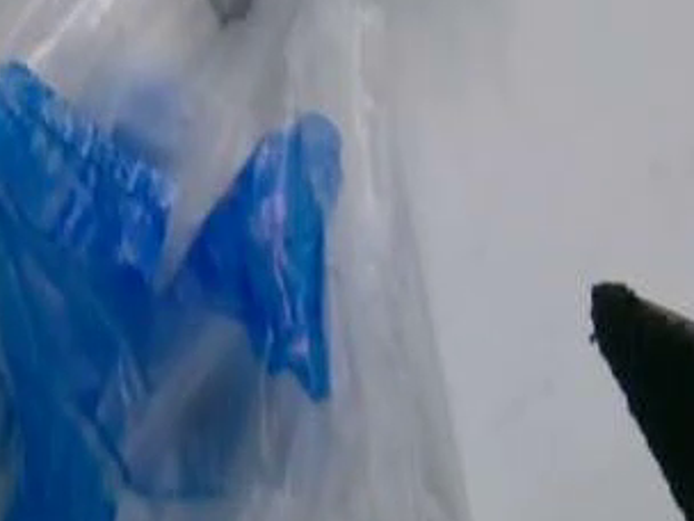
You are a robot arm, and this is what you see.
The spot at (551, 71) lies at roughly 23.4 centimetres from the camera.
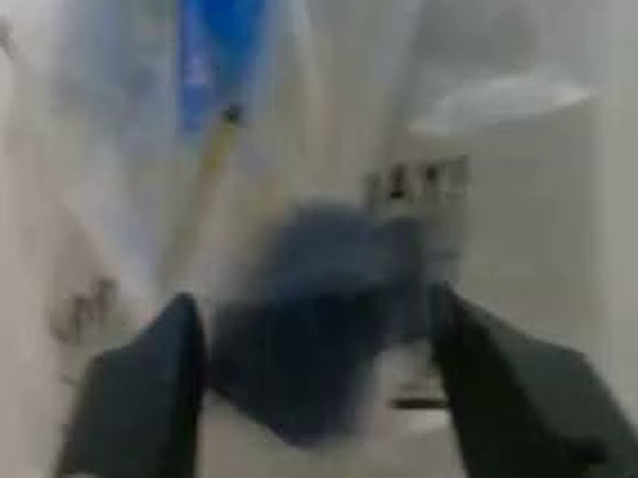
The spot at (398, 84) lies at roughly 29.9 centimetres from the camera.
